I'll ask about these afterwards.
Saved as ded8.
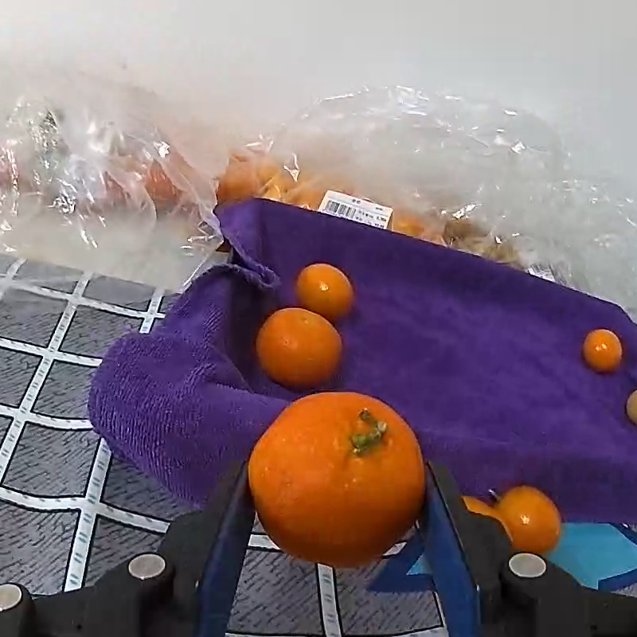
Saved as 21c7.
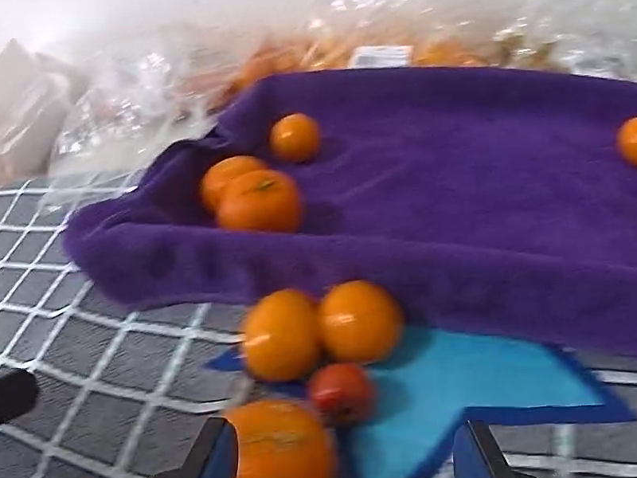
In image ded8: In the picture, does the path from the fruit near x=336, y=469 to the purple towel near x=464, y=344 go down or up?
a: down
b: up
b: up
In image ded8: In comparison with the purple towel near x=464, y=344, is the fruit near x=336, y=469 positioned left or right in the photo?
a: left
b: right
a: left
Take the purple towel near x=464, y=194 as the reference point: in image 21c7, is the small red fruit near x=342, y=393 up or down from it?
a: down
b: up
a: down
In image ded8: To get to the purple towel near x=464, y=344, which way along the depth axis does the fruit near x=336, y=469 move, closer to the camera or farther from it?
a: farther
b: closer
a: farther
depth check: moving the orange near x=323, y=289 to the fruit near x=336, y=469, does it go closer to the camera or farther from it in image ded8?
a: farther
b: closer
b: closer
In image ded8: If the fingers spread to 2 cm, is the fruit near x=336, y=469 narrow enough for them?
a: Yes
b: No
b: No
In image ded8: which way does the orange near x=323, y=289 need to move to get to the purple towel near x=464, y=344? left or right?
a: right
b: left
a: right
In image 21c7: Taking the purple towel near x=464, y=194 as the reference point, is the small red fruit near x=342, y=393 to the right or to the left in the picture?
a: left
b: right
a: left
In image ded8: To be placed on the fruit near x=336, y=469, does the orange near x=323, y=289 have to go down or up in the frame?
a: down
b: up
a: down
